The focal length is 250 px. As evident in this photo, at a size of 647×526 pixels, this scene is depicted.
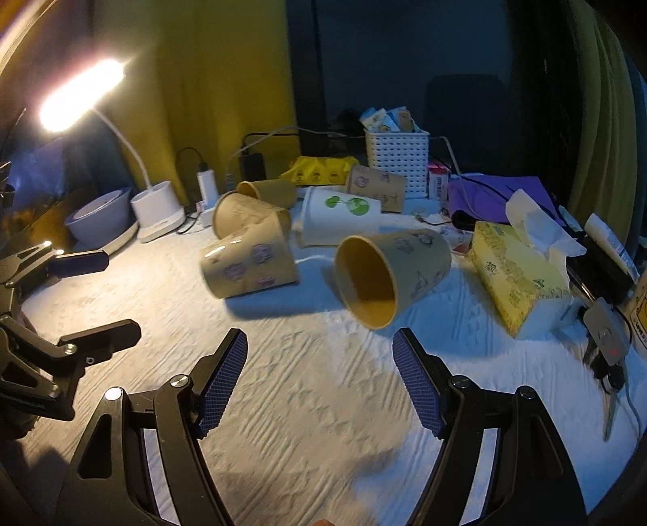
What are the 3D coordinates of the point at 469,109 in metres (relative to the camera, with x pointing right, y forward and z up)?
(0.401, 0.482, 0.418)

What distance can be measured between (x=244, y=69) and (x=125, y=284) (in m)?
0.377

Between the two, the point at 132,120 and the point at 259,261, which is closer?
the point at 259,261

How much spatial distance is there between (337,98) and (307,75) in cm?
8.1

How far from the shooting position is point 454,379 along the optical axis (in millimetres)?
71

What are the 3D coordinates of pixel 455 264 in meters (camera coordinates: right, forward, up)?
(0.145, 0.239, 0.000)

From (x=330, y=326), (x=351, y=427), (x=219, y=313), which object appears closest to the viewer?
(x=351, y=427)

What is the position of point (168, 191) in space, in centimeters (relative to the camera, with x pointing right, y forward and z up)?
(-28.5, 39.2, 13.8)

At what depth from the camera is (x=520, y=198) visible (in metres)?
0.173

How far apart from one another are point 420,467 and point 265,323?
0.164m

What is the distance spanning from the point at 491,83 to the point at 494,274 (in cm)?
68.7

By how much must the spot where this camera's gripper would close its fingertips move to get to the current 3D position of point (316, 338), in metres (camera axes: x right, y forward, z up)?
(-0.004, 0.061, -0.021)

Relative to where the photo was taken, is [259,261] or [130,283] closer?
[259,261]

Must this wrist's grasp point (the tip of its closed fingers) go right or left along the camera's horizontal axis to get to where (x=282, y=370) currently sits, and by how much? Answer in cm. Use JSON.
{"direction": "left", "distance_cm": 2.8}

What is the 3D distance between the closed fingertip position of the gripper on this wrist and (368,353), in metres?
0.063

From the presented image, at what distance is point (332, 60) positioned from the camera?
1.230 ft

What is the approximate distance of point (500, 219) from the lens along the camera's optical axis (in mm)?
266

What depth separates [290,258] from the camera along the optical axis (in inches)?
8.15

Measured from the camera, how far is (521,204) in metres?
0.172

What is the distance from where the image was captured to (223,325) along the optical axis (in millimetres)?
208

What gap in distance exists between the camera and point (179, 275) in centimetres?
27.8

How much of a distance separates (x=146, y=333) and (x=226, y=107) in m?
0.366

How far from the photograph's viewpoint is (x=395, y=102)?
1.466 feet

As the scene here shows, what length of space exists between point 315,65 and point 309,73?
0.022 m

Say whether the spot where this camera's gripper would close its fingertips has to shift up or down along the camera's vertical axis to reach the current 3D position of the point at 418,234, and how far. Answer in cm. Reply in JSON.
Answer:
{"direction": "up", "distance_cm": 6.1}

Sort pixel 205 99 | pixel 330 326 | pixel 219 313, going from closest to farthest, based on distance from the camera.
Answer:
pixel 330 326, pixel 219 313, pixel 205 99

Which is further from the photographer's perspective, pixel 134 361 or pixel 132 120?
pixel 132 120
